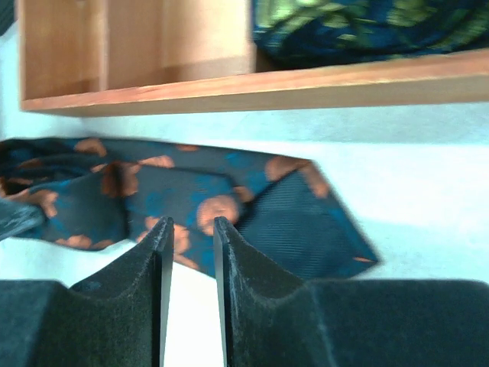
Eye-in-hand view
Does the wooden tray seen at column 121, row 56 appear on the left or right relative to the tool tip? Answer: left
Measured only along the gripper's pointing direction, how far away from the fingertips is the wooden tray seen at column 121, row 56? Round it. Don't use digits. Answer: nine centimetres
